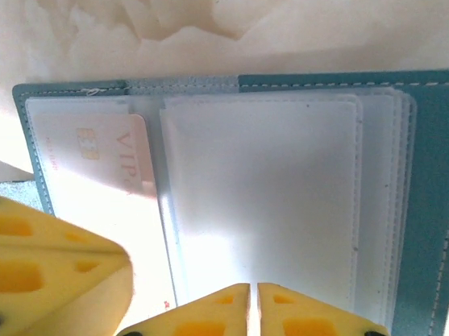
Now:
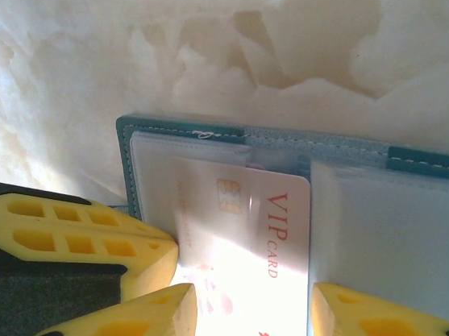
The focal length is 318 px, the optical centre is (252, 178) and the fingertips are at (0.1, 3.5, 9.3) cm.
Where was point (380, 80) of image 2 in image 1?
[237, 22]
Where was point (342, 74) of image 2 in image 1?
[208, 20]
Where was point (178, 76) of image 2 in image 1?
[72, 38]
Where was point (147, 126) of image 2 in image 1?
[41, 91]
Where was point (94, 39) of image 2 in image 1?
out of view
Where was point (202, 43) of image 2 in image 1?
[89, 2]
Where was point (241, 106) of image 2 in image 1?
[129, 61]
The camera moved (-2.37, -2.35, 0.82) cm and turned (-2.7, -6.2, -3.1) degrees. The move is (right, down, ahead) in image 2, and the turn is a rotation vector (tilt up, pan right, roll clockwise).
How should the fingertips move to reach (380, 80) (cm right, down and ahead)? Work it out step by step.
In image 1: (237, 22)
Lens distortion: small
Corrected for the turn = (237, 22) rotated by (2.7, 6.2, 3.1) degrees = (281, 3)
Parallax in x = 281 - 380 = -99 px
Pixels from centre = 281 - 252 = 29 px
Depth = (focal length * move right - pixels from centre * move ahead) / parallax = (318 * (-2.37) - 29 * 0.82) / (-99) = (-753.66 - 23.78) / (-99) = -777.44 / (-99) = 7.9 cm
Right of the camera = (x - centre x) * depth / focal length = (380 - 252) * 7.9 / 318 = 3.2 cm
Down from the camera = (y - centre y) * depth / focal length = (80 - 178) * 7.9 / 318 = -2.4 cm
Offset = (right, down, depth) - fingertips = (3.2, -2.4, 7.9) - (0.1, 3.5, 9.3) = (3.1, -5.9, -1.4) cm
Would the fingertips close on that exact spot? no
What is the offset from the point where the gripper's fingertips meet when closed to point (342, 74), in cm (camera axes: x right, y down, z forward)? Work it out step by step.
In image 1: (208, 20)
Lens distortion: small
Corrected for the turn = (208, 20) rotated by (2.7, 6.2, 3.1) degrees = (251, 1)
Parallax in x = 251 - 342 = -91 px
Pixels from centre = 251 - 252 = -1 px
Depth = (focal length * move right - pixels from centre * move ahead) / parallax = (318 * (-2.37) - (-1) * 0.82) / (-91) = (-753.66 - (-0.82)) / (-91) = -752.84 / (-91) = 8.3 cm
Right of the camera = (x - centre x) * depth / focal length = (342 - 252) * 8.3 / 318 = 2.3 cm
Down from the camera = (y - centre y) * depth / focal length = (74 - 178) * 8.3 / 318 = -2.7 cm
Offset = (right, down, depth) - fingertips = (2.3, -2.7, 8.3) - (0.1, 3.5, 9.3) = (2.2, -6.2, -1.0) cm
Would the fingertips close on that exact spot? no
